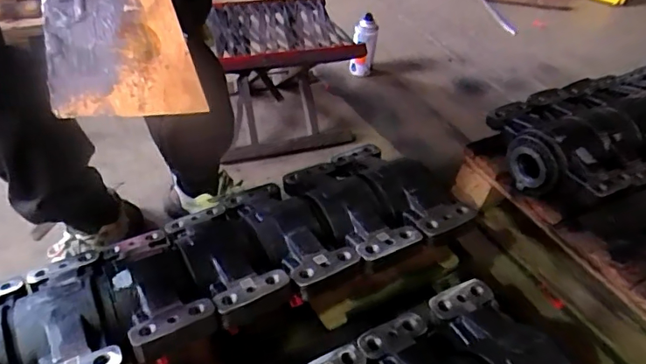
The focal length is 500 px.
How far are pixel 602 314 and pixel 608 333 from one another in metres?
0.034

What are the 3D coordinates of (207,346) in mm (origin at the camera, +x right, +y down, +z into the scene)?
(-135, 190, 586)

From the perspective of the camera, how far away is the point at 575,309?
0.883 m

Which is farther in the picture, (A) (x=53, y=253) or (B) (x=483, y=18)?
(B) (x=483, y=18)

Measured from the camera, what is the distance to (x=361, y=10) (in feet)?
5.907

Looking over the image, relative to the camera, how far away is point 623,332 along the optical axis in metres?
0.849

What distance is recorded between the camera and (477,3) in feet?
5.611

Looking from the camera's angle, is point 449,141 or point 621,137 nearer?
point 621,137

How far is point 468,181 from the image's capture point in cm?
97.6

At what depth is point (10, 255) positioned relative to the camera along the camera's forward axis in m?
0.798

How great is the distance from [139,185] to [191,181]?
0.182 meters

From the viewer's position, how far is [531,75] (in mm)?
1434

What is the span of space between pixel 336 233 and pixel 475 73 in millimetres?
990

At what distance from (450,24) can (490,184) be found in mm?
873

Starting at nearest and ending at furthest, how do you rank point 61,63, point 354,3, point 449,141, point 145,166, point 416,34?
point 61,63 < point 145,166 < point 449,141 < point 416,34 < point 354,3

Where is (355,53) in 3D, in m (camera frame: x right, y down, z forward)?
(0.061, -0.246, 0.937)

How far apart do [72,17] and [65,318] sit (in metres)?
0.305

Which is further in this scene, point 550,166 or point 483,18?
point 483,18

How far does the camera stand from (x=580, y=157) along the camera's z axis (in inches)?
32.23

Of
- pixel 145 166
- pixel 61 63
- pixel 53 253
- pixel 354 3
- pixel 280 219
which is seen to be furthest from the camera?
pixel 354 3

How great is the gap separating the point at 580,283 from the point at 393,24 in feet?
3.422

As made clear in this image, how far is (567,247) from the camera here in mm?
839

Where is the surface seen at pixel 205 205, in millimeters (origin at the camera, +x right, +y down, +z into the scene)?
(-197, 38, 827)
